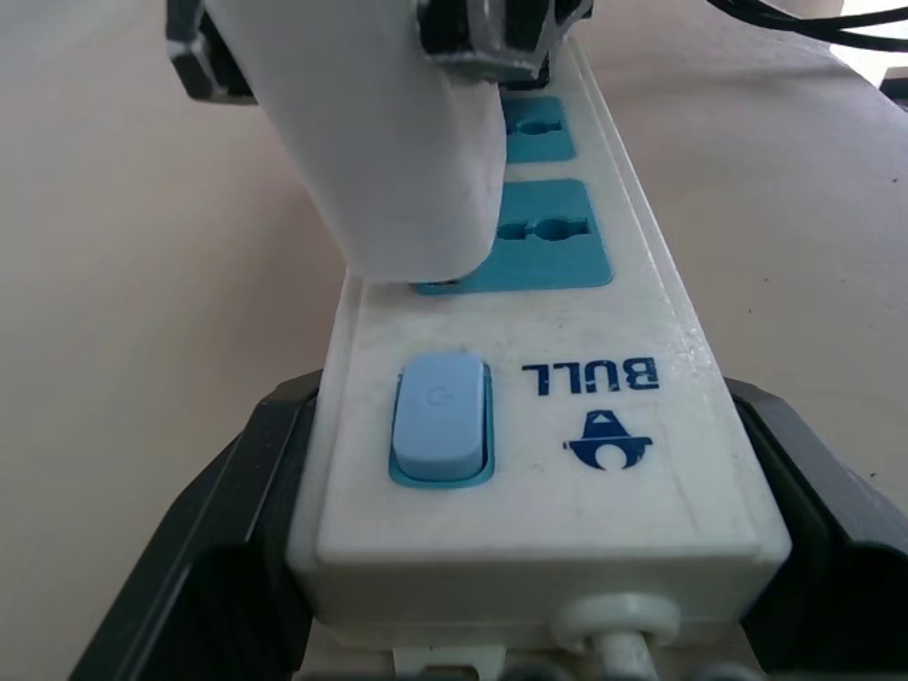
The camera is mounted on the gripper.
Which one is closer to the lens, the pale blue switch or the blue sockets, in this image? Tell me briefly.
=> The pale blue switch sits closer.
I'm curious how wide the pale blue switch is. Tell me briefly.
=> About 0.011 m across.
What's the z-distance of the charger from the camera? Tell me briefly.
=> The depth is 0.061 m.
